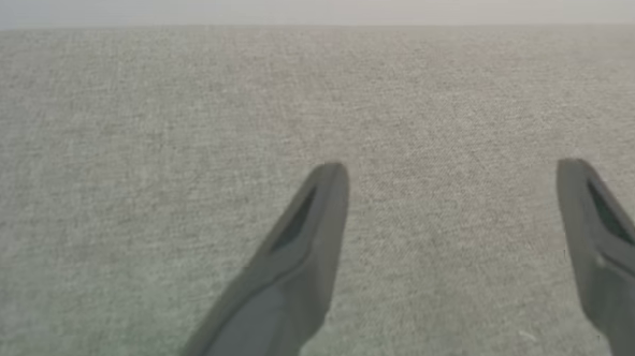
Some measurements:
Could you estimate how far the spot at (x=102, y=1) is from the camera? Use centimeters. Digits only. 43.8
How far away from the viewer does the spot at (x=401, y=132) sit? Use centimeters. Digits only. 20.1
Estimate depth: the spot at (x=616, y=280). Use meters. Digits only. 0.069
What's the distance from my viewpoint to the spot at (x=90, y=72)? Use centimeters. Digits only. 22.9
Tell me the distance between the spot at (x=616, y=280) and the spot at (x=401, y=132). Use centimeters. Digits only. 13.6
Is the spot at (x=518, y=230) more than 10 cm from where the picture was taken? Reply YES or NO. YES
